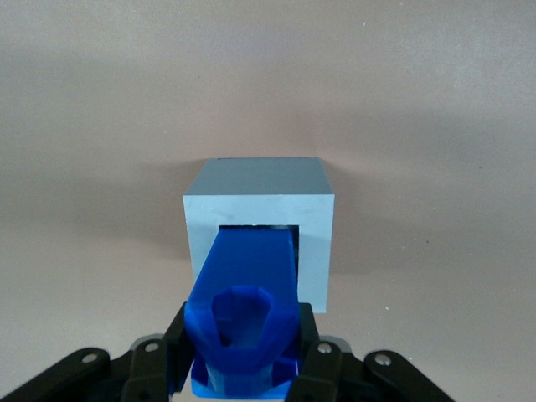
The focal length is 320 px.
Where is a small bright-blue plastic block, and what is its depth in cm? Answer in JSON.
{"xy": [243, 307], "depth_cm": 14.3}
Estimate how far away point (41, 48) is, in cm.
23.0
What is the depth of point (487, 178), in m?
0.265
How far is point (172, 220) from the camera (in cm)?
28.4
